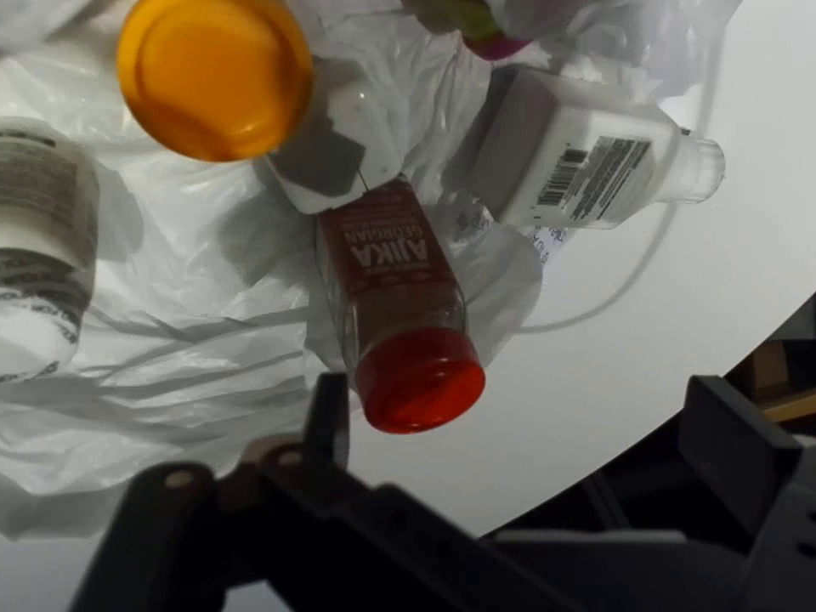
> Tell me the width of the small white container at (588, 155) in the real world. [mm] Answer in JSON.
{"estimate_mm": 60}
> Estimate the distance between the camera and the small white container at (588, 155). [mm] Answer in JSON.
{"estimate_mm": 253}
